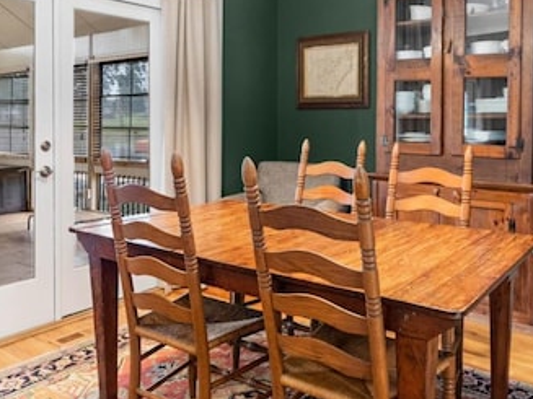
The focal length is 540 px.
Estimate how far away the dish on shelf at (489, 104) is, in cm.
335.4
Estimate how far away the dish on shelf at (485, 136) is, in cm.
337.2
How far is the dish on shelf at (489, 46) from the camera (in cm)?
332.2
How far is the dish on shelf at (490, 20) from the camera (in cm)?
334.0
